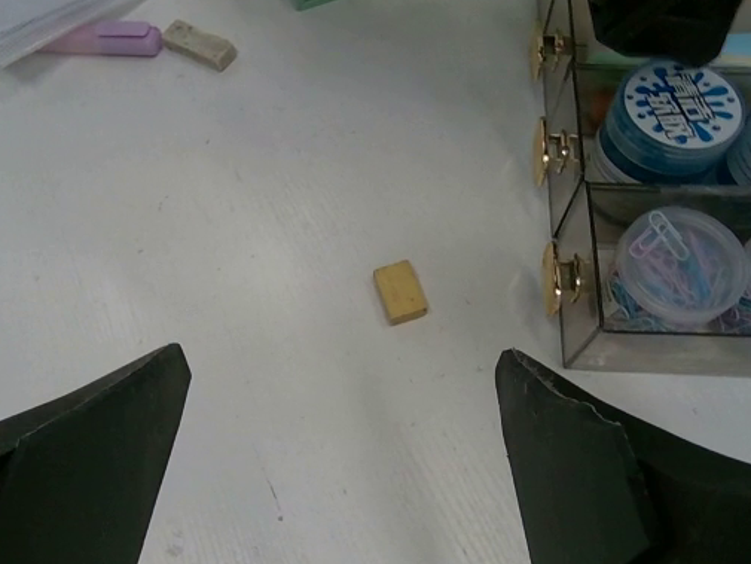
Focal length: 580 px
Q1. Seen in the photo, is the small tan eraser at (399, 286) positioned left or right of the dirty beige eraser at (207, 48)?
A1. right

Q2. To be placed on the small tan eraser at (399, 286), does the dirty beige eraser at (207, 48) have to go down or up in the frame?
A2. down

